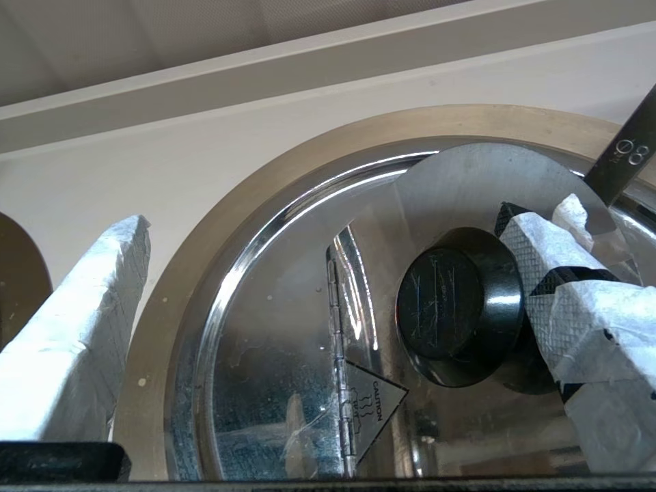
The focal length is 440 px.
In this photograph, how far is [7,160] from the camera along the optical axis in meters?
0.301

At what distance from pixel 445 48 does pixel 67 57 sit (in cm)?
24.9

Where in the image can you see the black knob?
[458,307]

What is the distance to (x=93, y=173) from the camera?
27.9 cm

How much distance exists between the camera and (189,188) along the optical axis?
0.849 feet

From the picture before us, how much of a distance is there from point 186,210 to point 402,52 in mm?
159

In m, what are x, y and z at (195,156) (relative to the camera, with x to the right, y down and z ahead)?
(-0.083, -0.056, 0.271)

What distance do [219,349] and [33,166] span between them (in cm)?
20.9

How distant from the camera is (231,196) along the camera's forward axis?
0.245 m

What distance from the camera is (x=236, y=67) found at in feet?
0.874

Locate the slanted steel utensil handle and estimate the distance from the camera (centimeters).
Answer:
(653, 129), 16.5 centimeters

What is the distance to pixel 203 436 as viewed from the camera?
7.13 inches

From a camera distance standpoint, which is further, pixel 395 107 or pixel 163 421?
pixel 395 107

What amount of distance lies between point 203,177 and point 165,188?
0.98 inches

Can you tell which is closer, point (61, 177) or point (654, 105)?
point (654, 105)

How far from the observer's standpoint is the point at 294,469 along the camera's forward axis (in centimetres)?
17.0

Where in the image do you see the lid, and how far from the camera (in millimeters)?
[270, 293], 214 millimeters

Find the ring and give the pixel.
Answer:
[175,273]

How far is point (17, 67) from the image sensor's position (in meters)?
0.287

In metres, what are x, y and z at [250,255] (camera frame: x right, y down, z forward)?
(-0.040, 0.005, 0.224)

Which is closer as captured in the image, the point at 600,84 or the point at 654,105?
the point at 654,105
